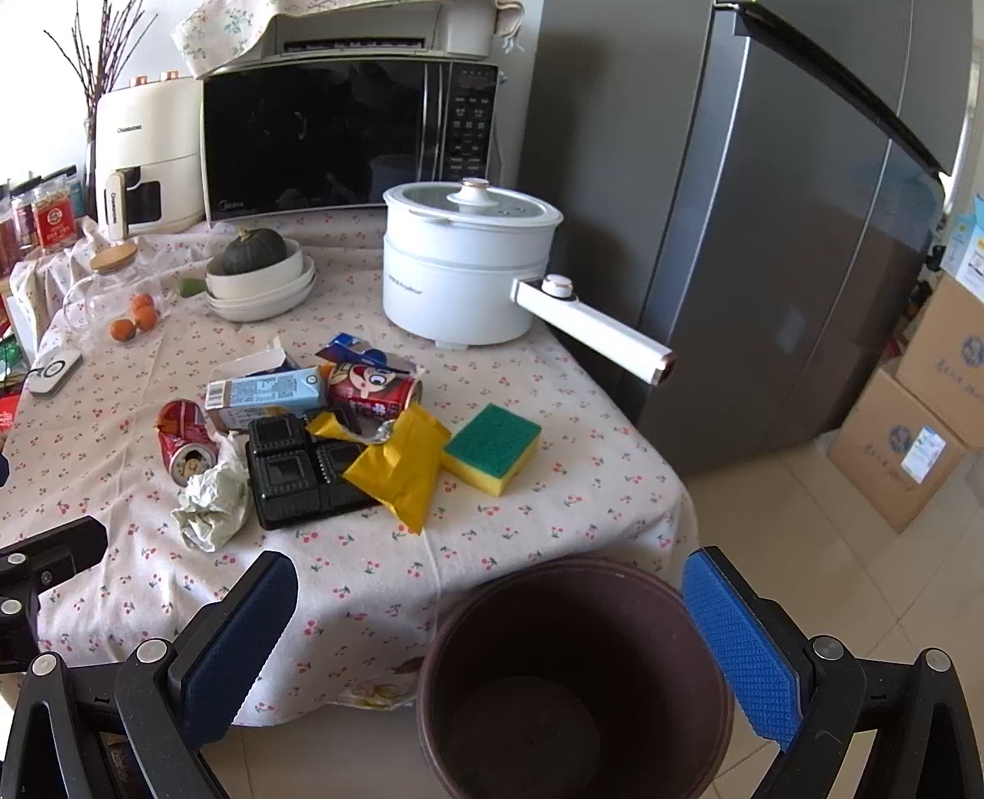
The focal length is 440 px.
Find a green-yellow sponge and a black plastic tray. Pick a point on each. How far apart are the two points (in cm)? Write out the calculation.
Green-yellow sponge: at (492, 446), depth ≈ 40.2 cm
Black plastic tray: at (296, 477), depth ≈ 32.4 cm
Difference in the image plane ≈ 15.9 cm
Depth difference = 40.2 - 32.4 = 7.8 cm
Total distance = √(difference in the image plane² + depth difference²) = √(15.9² + 7.8²) = 17.7 cm
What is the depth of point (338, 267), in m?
0.70
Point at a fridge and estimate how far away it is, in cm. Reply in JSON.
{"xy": [769, 216], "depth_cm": 49.0}
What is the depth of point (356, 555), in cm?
31.6
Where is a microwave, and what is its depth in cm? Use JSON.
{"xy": [345, 136], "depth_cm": 53.9}
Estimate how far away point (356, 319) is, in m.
0.61
